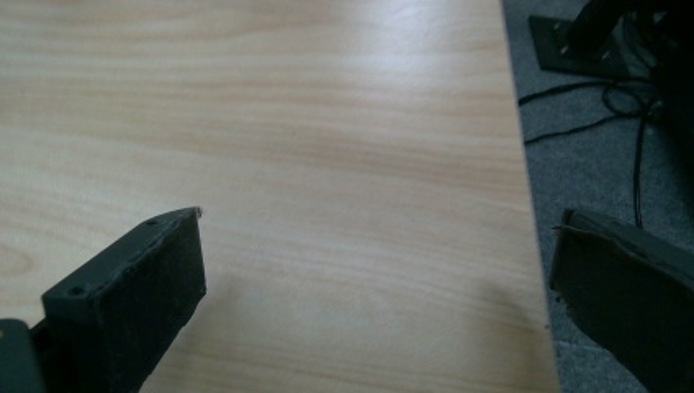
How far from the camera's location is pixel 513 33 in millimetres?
1335

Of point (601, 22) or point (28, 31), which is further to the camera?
point (601, 22)

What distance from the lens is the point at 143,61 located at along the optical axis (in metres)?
0.149

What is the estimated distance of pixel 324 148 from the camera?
0.131 m

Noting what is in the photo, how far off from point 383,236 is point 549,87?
1324 millimetres

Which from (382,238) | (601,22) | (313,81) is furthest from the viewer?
(601,22)

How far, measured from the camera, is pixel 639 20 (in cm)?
123.7

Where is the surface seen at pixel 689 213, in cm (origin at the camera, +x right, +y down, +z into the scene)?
(94.3, 4.8, 97.1)

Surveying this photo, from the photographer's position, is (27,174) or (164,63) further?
(164,63)

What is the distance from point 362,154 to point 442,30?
0.086 meters

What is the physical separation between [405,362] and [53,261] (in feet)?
0.348

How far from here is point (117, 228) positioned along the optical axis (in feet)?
0.363

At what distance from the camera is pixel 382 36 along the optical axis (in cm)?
16.5

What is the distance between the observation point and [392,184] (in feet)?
0.408

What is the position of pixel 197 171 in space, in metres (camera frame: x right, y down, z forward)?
(-0.052, -0.009, 0.123)

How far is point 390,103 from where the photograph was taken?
144 mm

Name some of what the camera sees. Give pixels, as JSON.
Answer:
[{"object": "cables", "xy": [608, 102]}]

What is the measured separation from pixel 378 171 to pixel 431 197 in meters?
0.020
